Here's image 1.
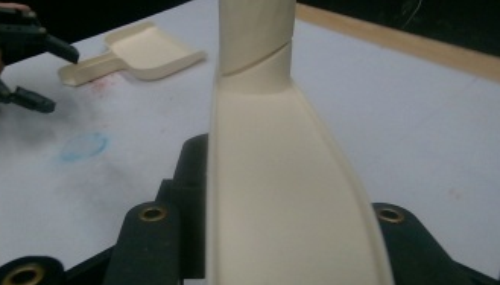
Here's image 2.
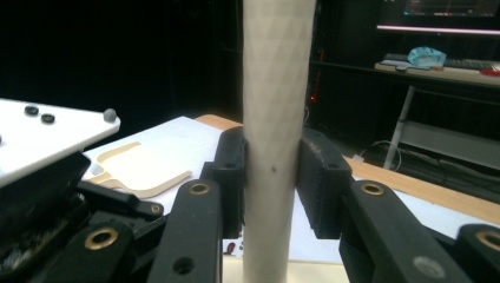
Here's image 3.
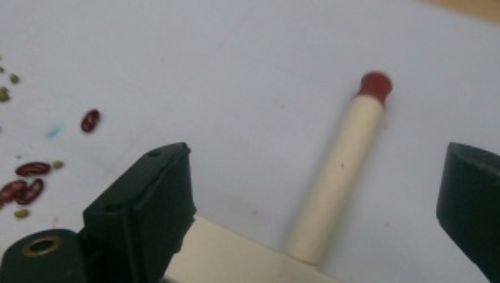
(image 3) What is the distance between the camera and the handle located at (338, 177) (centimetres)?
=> 19.9 centimeters
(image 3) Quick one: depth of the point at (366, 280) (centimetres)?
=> 17.3 centimeters
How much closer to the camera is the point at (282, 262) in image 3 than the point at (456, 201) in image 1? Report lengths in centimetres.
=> 9.6 centimeters
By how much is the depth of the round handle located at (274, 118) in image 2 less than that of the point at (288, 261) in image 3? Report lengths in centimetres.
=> 8.6 centimeters
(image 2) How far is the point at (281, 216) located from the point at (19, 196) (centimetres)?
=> 11.2 centimeters
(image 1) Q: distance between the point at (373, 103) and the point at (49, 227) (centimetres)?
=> 34.1 centimeters
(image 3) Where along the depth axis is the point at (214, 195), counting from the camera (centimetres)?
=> 20.0 centimeters
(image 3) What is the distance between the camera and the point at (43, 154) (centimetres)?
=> 21.4 centimeters
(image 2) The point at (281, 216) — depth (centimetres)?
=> 9.8 centimeters
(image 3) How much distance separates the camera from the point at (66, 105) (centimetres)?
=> 23.6 centimeters
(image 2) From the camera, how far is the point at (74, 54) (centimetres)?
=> 99.2 centimeters
